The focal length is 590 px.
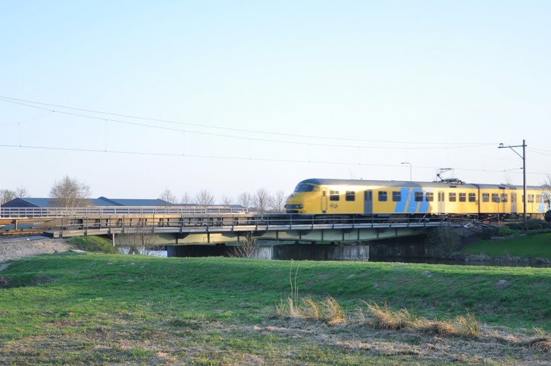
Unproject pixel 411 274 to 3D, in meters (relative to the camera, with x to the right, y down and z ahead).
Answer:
(4.05, 2.74, 17.60)

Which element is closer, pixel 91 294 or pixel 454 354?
pixel 454 354

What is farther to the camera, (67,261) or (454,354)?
(67,261)

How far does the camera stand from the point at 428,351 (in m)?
9.55

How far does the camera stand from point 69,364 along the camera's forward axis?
29.2 feet

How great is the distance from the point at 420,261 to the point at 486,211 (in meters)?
11.5

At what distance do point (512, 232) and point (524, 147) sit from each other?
8.24 m

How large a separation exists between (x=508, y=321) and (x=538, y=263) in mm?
32041

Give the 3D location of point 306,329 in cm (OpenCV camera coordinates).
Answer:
(63, 292, 1179)

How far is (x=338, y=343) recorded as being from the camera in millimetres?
10269

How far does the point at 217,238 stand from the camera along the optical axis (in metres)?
41.1

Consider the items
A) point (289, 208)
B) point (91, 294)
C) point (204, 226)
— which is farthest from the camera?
point (289, 208)

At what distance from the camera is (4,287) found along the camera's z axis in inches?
827

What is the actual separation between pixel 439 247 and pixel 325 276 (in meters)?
35.0

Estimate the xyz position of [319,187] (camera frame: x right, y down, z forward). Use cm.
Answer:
(344, 38, 4631)

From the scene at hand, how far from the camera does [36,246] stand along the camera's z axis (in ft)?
101

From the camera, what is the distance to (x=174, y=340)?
1070 cm

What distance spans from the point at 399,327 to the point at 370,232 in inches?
1531

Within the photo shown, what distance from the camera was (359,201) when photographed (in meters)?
48.5

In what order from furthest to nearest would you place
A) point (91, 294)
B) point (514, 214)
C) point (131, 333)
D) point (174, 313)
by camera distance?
point (514, 214) → point (91, 294) → point (174, 313) → point (131, 333)

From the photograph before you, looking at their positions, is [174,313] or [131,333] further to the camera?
[174,313]

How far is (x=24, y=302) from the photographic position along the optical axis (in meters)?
16.1

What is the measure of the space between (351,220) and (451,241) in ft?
31.0
